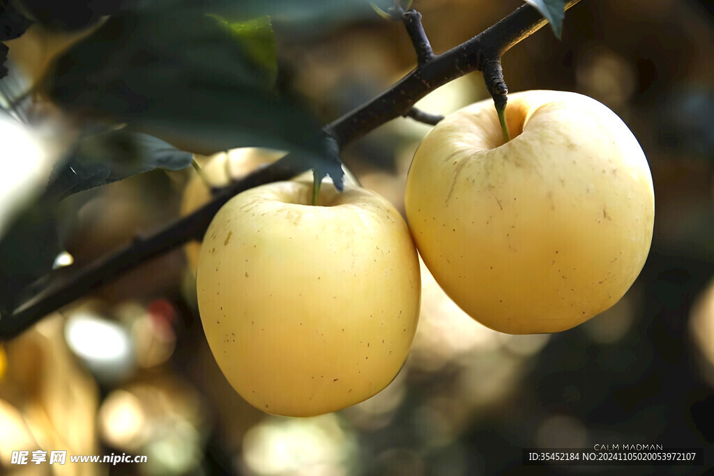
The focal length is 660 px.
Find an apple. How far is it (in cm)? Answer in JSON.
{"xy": [531, 210], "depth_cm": 19.9}
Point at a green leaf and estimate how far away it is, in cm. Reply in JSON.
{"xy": [178, 83], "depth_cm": 18.3}
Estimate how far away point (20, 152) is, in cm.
22.5
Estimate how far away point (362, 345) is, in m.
0.211
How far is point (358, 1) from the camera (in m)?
0.211
